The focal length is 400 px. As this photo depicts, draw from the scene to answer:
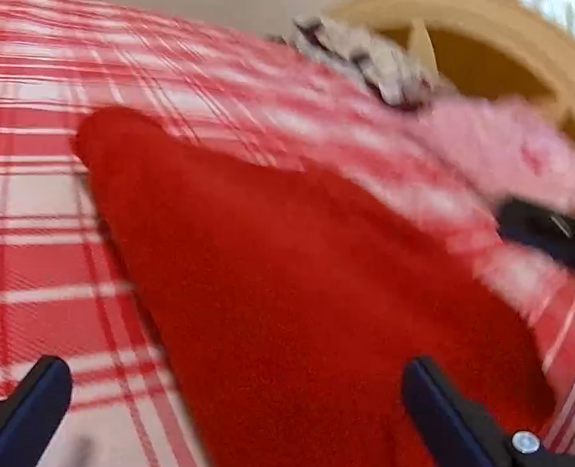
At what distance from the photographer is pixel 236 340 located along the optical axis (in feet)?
0.483

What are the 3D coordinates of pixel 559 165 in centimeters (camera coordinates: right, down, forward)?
(57.4, -14.3, 68.0)

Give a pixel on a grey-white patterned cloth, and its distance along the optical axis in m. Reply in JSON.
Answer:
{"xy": [362, 52], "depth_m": 1.060}

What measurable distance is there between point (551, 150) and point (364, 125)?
44.4cm

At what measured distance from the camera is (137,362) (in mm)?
150

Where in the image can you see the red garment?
(310, 321)

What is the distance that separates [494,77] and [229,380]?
125.9 cm

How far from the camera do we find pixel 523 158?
0.683 metres

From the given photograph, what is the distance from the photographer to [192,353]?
0.488 feet

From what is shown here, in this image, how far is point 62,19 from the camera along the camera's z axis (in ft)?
1.908

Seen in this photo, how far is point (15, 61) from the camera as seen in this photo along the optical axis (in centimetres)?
34.8

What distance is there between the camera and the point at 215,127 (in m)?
0.392

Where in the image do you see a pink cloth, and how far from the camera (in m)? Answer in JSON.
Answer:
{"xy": [512, 152], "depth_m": 0.697}

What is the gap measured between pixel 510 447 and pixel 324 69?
44.68 inches

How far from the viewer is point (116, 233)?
18.8 centimetres

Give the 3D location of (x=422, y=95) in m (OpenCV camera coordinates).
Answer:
(0.386, -0.381, 1.023)

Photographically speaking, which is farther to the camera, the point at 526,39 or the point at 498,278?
the point at 526,39

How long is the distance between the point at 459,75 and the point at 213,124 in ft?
3.523

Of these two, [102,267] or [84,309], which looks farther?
[102,267]

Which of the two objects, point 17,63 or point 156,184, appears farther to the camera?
point 17,63
